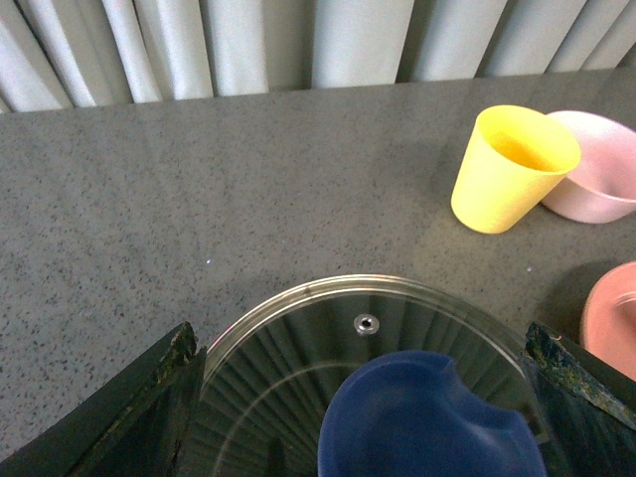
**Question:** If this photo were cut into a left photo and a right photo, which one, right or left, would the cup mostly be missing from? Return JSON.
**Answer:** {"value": "left"}

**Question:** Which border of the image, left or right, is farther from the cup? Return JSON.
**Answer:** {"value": "left"}

